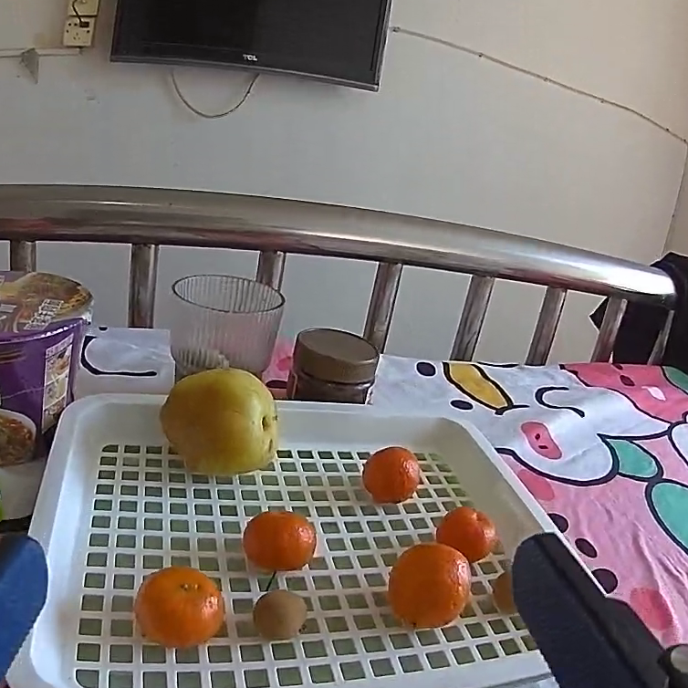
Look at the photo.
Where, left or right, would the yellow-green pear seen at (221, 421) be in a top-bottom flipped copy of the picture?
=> left
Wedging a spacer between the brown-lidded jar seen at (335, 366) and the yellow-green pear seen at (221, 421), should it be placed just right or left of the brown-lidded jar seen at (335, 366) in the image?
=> left
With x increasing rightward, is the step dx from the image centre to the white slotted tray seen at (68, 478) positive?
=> no
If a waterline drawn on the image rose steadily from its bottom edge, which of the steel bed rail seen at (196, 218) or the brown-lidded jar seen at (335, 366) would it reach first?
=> the brown-lidded jar
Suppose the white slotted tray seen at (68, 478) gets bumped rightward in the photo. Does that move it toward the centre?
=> yes
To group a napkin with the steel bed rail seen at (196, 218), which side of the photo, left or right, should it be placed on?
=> left
